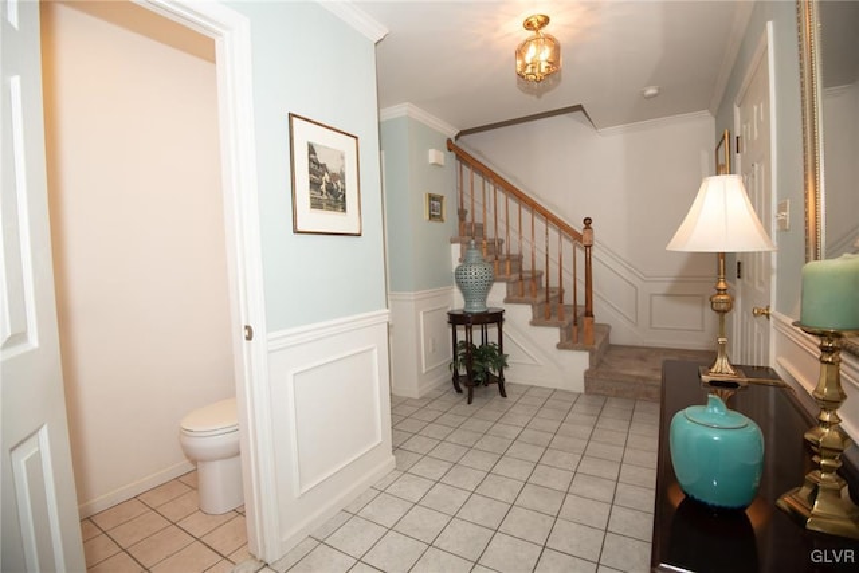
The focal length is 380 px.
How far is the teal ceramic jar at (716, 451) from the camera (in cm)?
71.6
